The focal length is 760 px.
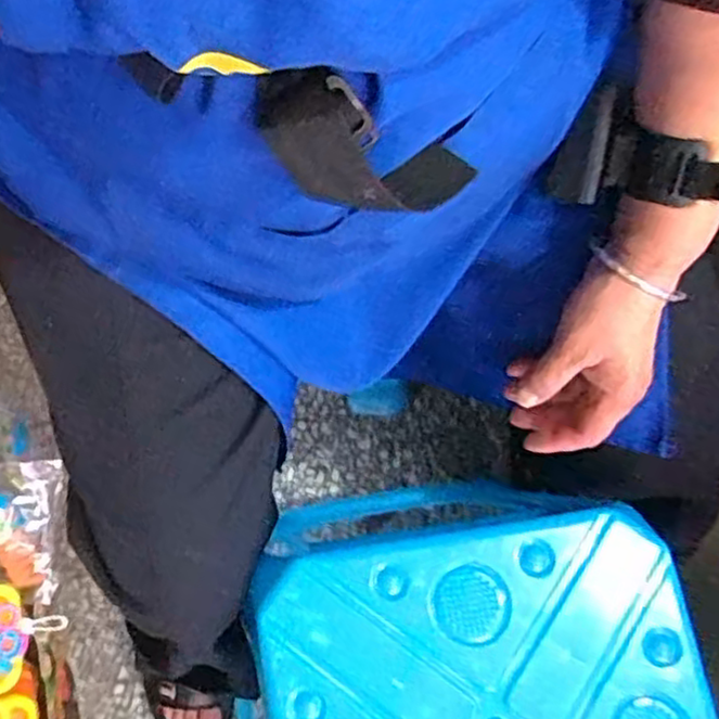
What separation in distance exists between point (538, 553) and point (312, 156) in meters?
0.351

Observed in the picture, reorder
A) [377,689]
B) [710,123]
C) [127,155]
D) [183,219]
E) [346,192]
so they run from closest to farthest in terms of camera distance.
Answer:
[346,192] < [127,155] < [183,219] < [710,123] < [377,689]

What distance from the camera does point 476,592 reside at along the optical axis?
1.726ft

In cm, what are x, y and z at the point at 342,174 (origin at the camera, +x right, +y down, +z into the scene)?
(-0.7, -7.2, 29.5)

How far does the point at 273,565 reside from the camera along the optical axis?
52.6cm

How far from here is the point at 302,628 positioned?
0.505m

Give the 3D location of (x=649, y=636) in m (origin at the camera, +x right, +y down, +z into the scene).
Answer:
(0.188, 0.182, 0.534)

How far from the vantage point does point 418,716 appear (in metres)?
0.501

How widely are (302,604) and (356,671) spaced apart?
0.054 m

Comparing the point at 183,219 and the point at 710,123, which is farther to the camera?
the point at 710,123

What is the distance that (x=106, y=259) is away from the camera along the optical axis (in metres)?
0.429

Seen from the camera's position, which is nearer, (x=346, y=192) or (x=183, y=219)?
(x=346, y=192)

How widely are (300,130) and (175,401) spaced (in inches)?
8.92

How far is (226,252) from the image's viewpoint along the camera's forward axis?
0.401 m

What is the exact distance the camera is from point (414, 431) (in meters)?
1.019

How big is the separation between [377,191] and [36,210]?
0.215 m

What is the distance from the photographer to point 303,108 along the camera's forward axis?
0.284 m

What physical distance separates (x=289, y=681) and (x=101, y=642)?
524mm

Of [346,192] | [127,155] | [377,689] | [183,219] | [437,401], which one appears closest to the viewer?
[346,192]

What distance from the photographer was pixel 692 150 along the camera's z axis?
429mm

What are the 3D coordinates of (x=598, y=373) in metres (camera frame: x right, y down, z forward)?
(0.141, 0.008, 0.478)

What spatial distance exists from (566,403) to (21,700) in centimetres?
54.5

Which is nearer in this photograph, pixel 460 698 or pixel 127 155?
pixel 127 155
